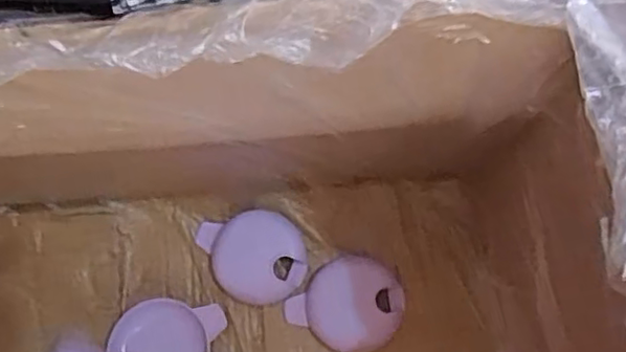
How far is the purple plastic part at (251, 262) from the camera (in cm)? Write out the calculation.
Edges: (195, 243), (304, 243)
True size ≈ 10.1 cm
Apparent size = 304 - 195 = 109 px
Focal length ≈ 660 px
Depth = focal length × true size / apparent size = 660 × 10.1 / 109 = 61.2 cm
